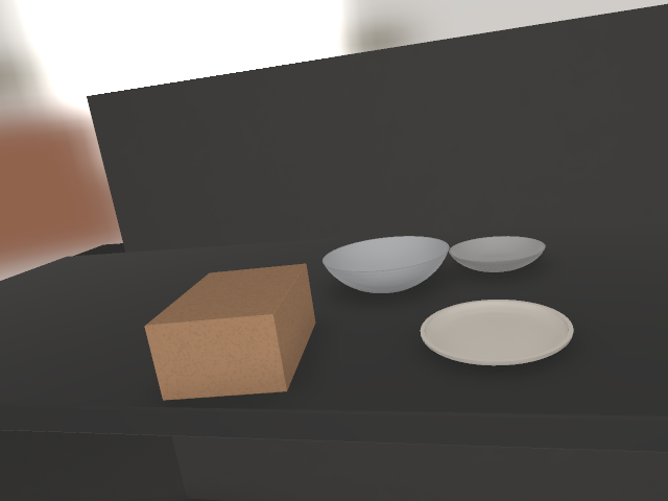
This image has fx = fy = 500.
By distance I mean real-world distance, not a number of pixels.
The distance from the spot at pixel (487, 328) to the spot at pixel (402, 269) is 13.8 cm.
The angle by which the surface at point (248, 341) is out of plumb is 0°.
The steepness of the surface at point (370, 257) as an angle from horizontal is 48°.
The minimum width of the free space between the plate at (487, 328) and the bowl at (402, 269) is 7.6 cm.
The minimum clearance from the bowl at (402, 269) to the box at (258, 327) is 6.2 cm.
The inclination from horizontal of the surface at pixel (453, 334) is 0°.
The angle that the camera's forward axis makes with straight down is 76°.
